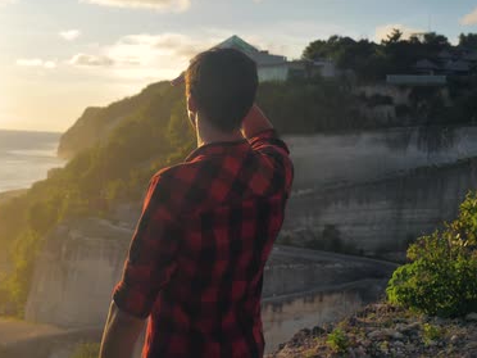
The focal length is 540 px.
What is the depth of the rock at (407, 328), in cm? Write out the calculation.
Endpoints: (397, 330), (419, 325)
Actual span: about 27.6 cm
Span in pixels = sqrt((419 - 397)^2 + (330 - 325)^2) = 23 px
Distance from the camera = focal length * actual span / span in pixels = 540 * 27.6 / 23 = 648.0 cm
